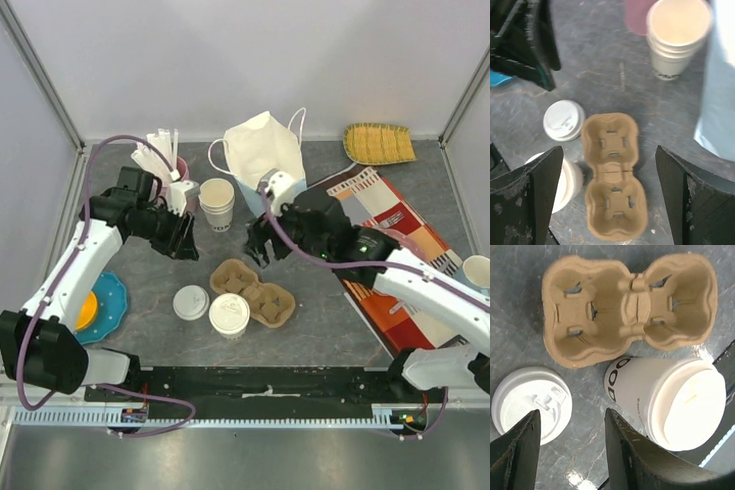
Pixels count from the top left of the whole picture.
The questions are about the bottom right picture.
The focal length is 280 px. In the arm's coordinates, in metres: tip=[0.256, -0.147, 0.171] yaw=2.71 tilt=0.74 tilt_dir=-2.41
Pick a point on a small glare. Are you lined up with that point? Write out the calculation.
Small glare: pixel (575, 476)
Where the gripper would land if lowered straight down: (522, 367)
Offset right in the picture ≈ 0.063 m
Offset up in the picture ≈ -0.151 m
Picture right, in the arm's axes = (cos(yaw), sin(yaw)) = (cos(2.71), sin(2.71)) = (-0.908, 0.418)
Picture up, in the arm's axes = (-sin(yaw), cos(yaw)) = (-0.418, -0.908)
Move = offset right × picture right + offset up × picture up = 0.063 × (-0.908, 0.418) + (-0.151) × (-0.418, -0.908) = (0.006, 0.163) m
Goal = tip + move = (0.256, -0.147) + (0.006, 0.163) = (0.262, 0.016) m
Distance to move = √(0.006² + 0.163²) = 0.163 m
Lined up (within 0.02 m)? 0.163 ≥ 0.02, so no
